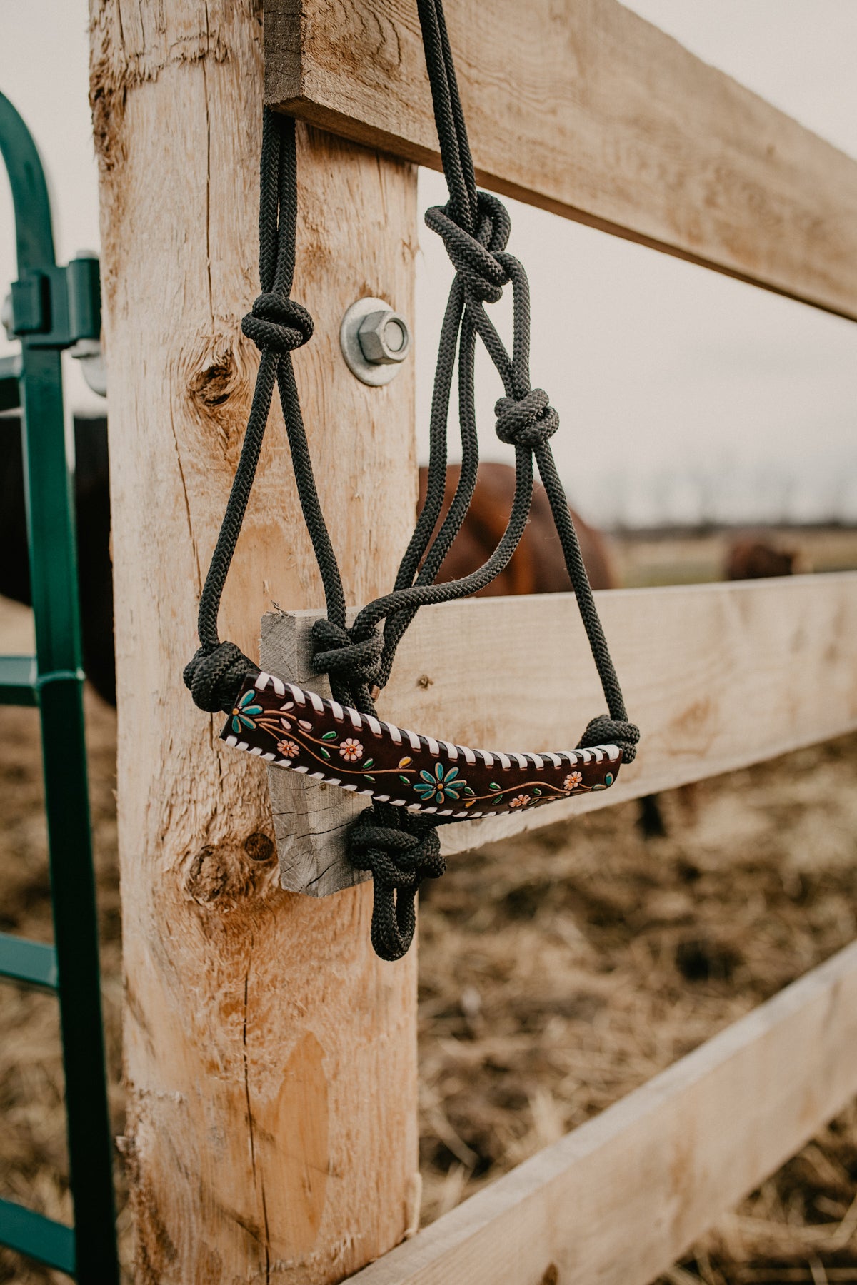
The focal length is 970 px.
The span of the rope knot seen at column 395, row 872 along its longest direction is 0.09 meters.
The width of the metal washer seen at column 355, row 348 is 0.06 meters.
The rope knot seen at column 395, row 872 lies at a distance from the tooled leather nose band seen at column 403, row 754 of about 0.08 meters.
